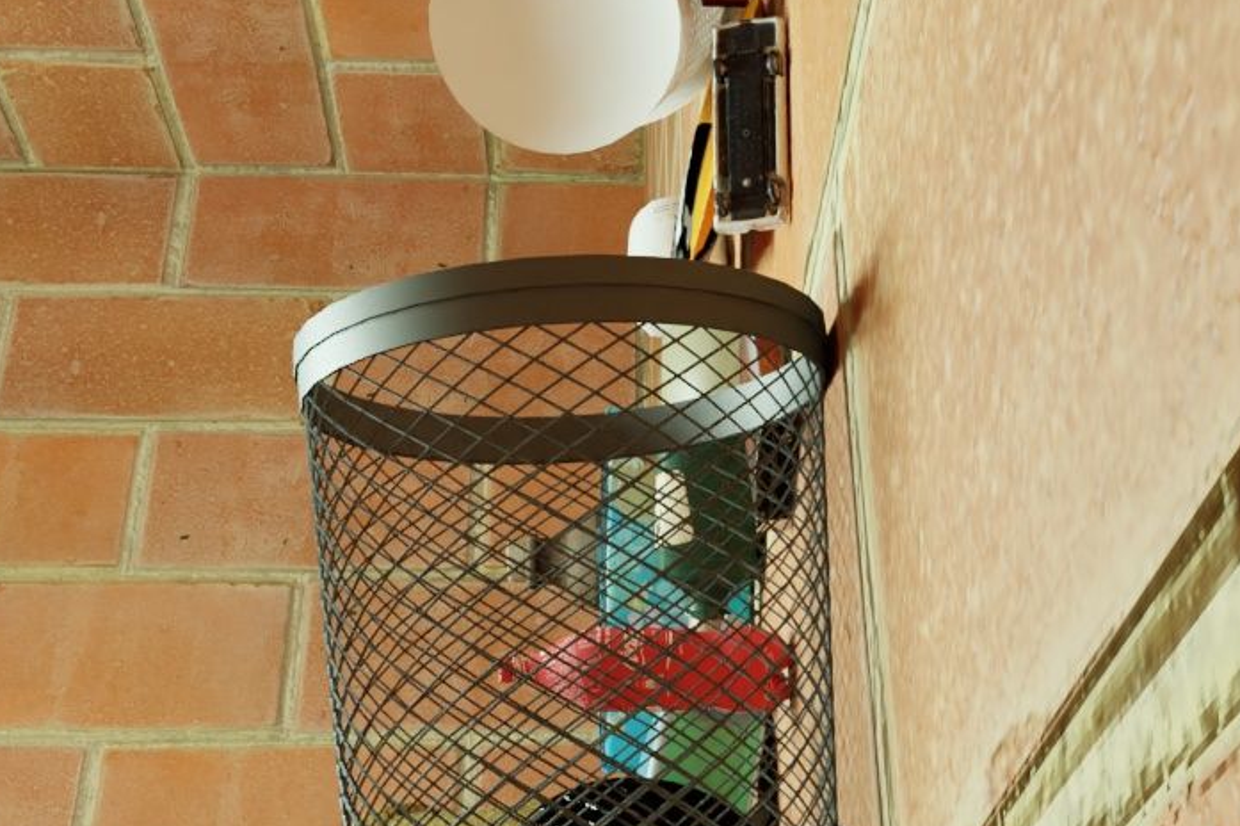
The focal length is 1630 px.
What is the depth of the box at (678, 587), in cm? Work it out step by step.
Edge pixels: (653, 460), (653, 760)
Actual size ≈ 18.6 cm
Size in the image = 760 - 460 = 300 px
Depth = focal length × actual size / size in the image = 1630 × 18.6 / 300 = 101.1 cm
